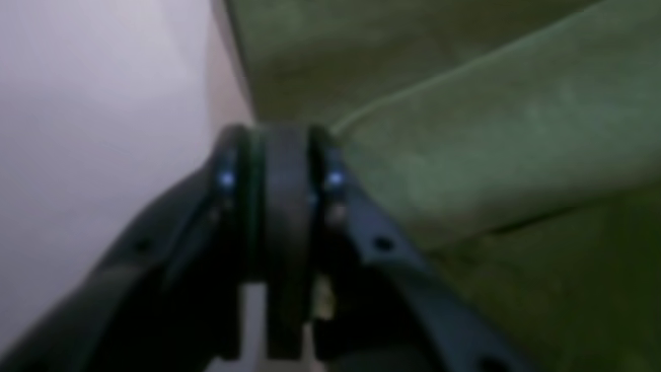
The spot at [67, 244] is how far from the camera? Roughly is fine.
17cm
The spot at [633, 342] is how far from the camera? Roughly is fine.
17cm
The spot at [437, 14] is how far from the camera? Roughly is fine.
15cm
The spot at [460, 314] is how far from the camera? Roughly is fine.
7cm
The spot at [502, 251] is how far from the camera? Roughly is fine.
16cm
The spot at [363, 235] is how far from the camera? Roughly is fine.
9cm
